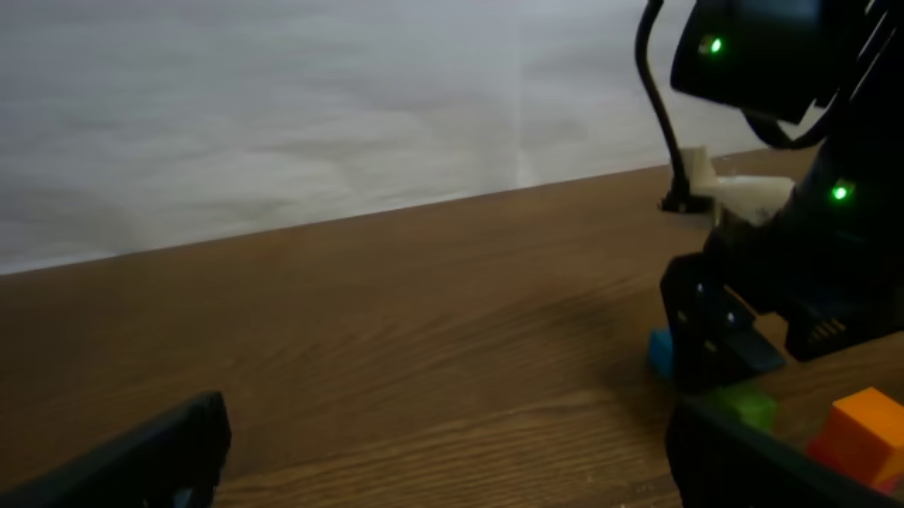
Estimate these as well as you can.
<question>Say whether the orange cube at (858, 443) is left of the gripper. Answer in JSON.</question>
<answer>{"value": false}</answer>
<question>Vertical misalignment, gripper frame, to the orange cube at (858, 443): how much and which way in cm? Answer in JSON. Use signs: + is down.</question>
<answer>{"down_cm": 11.1}</answer>
<question>Tell me how much farther the gripper must advance to line up with the orange cube at (858, 443). I need it in cm. Answer in JSON.</question>
<answer>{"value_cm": 10.3}</answer>
